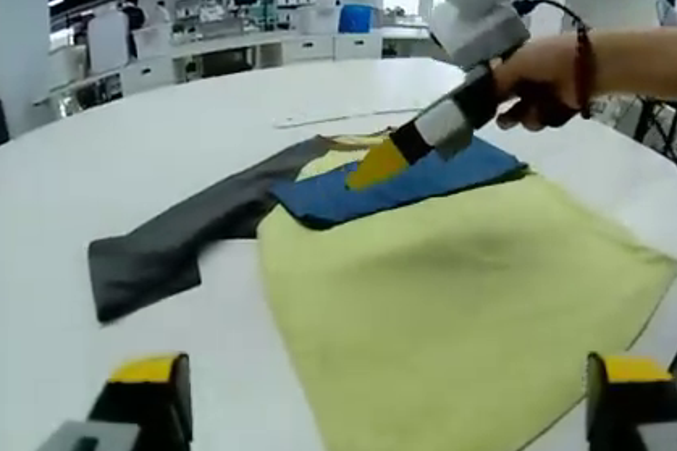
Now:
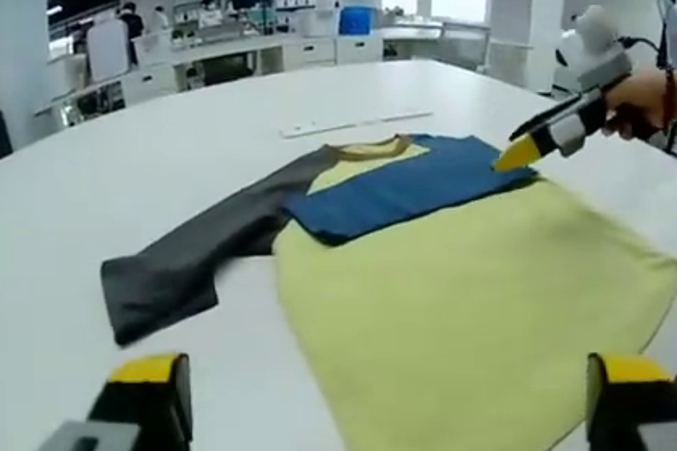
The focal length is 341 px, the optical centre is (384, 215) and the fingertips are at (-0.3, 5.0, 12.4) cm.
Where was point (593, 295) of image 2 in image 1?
[580, 287]
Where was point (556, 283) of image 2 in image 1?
[543, 275]
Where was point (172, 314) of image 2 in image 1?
[156, 292]
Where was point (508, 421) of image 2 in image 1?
[486, 412]
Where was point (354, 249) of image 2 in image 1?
[339, 234]
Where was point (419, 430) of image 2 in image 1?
[396, 419]
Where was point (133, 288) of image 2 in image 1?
[119, 267]
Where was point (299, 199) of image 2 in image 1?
[287, 185]
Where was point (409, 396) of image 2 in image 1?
[387, 383]
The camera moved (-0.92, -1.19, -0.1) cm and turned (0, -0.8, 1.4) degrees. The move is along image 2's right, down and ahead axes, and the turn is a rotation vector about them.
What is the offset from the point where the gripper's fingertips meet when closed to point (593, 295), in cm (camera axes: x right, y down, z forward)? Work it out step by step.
Same point in image 1: (580, 287)
Lens distortion: too large to triangulate
Depth by eye ≈ 25.5 cm
Right of the camera ≈ 18.5 cm
Down from the camera ≈ 7.0 cm
Offset = (right, down, depth) - fingertips = (18.5, 7.0, 25.5) - (-0.3, 5.0, 12.4) = (18.8, 2.0, 13.1) cm
Between the fingers? no
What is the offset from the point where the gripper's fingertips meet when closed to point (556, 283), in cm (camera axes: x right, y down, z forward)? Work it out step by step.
Same point in image 1: (543, 275)
Lens distortion: too large to triangulate
Depth by eye ≈ 26.9 cm
Right of the camera ≈ 15.1 cm
Down from the camera ≈ 6.0 cm
Offset = (right, down, depth) - fingertips = (15.1, 6.0, 26.9) - (-0.3, 5.0, 12.4) = (15.4, 1.0, 14.5) cm
Between the fingers? no
